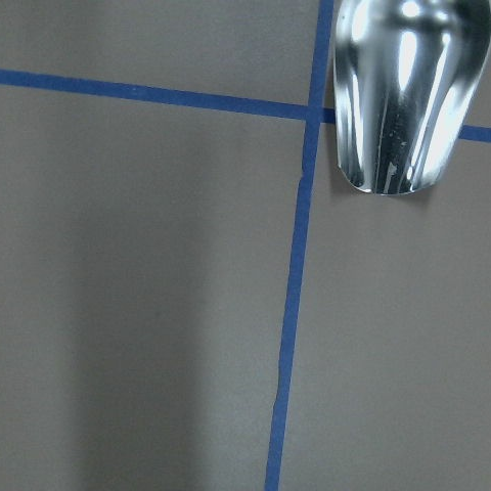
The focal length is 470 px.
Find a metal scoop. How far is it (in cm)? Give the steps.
Location: (410, 56)
Edges: (336, 97), (471, 97)
Apparent span = 471 − 336 = 135 px
Real span ≈ 8.4 cm
Depth = focal length × real span / apparent span = 470 × 8.4 / 135 = 29.2 cm
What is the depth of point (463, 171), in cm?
33.1
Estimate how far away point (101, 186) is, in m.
0.32
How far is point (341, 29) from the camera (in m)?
0.30
